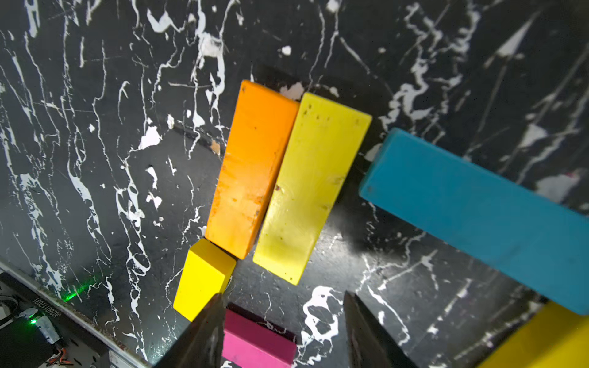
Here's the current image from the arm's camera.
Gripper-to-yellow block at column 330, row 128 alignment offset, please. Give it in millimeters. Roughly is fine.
18 millimetres right; 70 millimetres up

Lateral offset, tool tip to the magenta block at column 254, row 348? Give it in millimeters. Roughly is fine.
22 millimetres left

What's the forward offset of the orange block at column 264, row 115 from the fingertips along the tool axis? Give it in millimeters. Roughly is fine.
36 millimetres

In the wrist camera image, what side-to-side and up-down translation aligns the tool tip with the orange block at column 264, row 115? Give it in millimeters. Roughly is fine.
11 millimetres left; 73 millimetres up

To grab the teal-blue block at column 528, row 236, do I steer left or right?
right

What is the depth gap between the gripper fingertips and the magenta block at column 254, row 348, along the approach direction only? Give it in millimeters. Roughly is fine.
18 millimetres

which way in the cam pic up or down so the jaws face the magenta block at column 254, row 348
down

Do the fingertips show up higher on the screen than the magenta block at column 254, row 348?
yes

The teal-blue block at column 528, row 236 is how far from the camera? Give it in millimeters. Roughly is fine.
75 millimetres

